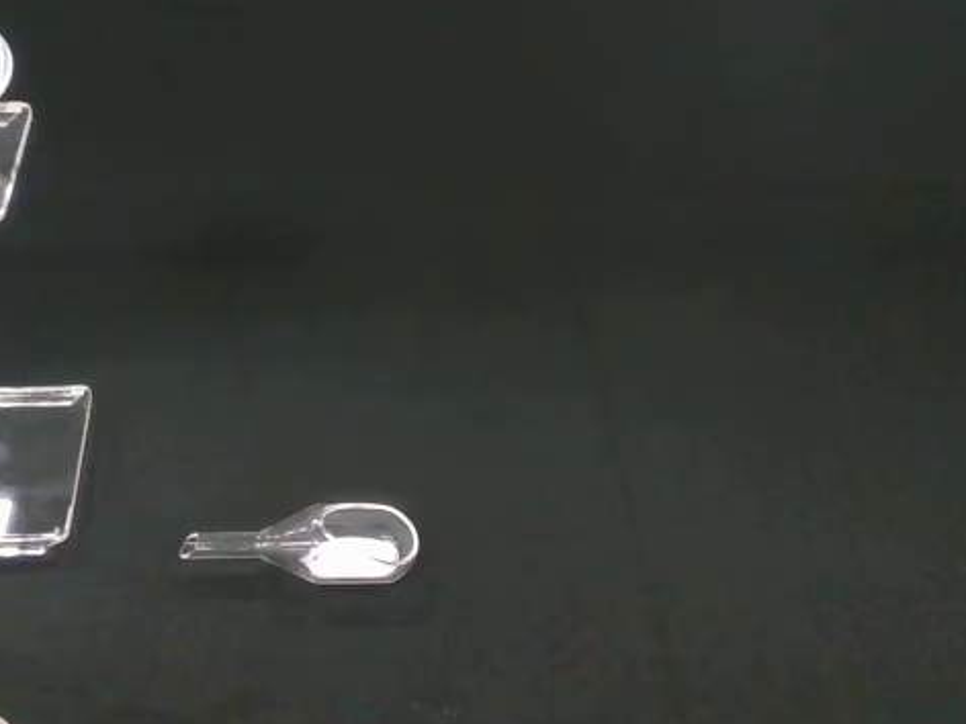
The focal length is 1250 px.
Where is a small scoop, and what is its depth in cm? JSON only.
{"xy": [330, 543], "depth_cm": 57.1}
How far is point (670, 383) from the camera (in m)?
0.662
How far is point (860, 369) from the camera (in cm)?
67.8
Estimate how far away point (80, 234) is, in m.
0.731
